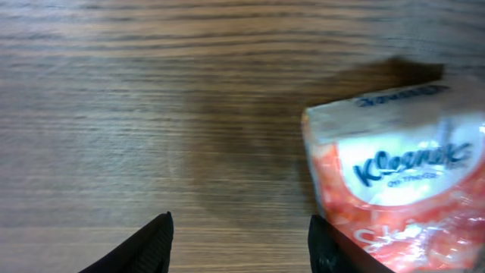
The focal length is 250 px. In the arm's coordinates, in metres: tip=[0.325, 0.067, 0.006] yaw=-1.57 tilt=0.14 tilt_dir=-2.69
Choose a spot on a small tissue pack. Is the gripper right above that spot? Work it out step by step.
Small tissue pack: pixel (401, 182)
Going straight down, the gripper lands at: (237, 191)
Gap right in the image ≈ 0.051 m
Gap up in the image ≈ 0.026 m
Image right, in the arm's axes = (cos(yaw), sin(yaw)) = (cos(-1.57), sin(-1.57)) = (0.001, -1.000)
Image up, in the arm's axes = (-sin(yaw), cos(yaw)) = (1.000, 0.001)
Move = gap right × image right + gap up × image up = 0.051 × (0.001, -1.000) + 0.026 × (1.000, 0.001) = (0.026, -0.051) m
New position = tip + move = (0.325, 0.067) + (0.026, -0.051) = (0.351, 0.016) m
Distance to move = √(0.026² + (-0.051)²) = 0.057 m
Lined up (within 0.02 m)? 0.057 ≥ 0.02, so no
